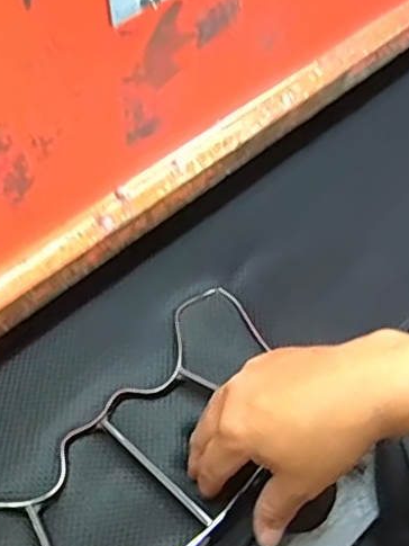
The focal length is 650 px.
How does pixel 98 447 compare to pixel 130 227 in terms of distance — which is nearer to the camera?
pixel 98 447

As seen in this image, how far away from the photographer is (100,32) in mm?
406

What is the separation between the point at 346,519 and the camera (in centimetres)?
42.4

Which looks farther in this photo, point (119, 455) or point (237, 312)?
point (237, 312)

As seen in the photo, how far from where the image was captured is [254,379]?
1.181 ft

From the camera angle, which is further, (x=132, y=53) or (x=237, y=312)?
(x=237, y=312)

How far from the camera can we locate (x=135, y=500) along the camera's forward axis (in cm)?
40.4

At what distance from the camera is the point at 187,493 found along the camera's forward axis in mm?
399

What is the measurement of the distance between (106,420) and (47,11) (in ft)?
0.812

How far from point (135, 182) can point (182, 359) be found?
144 millimetres

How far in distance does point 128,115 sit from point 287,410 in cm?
23.7

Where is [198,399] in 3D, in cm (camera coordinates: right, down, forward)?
(-0.4, 9.0, 45.4)

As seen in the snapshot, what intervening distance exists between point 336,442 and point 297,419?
2.4 centimetres

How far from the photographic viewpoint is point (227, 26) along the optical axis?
48.3 cm

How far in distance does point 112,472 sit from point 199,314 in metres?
0.137

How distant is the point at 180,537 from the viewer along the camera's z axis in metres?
0.385

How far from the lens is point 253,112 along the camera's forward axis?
55.6cm

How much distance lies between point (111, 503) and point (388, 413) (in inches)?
7.40

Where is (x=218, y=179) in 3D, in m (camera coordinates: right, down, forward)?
(0.011, -0.073, 0.542)

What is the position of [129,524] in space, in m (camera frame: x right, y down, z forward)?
(-0.047, 0.158, 0.393)

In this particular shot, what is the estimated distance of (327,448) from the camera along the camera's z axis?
0.333m
